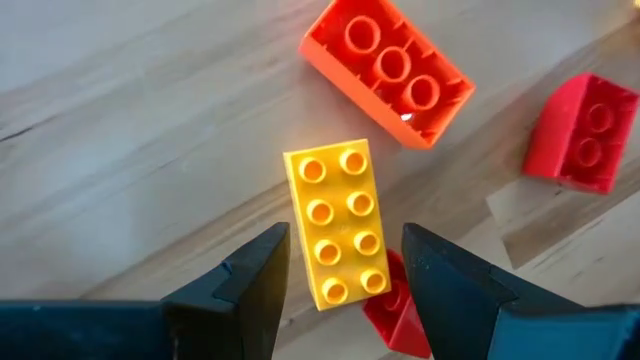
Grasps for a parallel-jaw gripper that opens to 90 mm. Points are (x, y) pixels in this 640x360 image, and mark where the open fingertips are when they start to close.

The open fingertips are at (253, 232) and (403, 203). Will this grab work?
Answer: Yes

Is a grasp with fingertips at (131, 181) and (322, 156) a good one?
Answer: No

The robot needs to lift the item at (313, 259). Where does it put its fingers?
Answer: [[270, 230], [389, 203]]

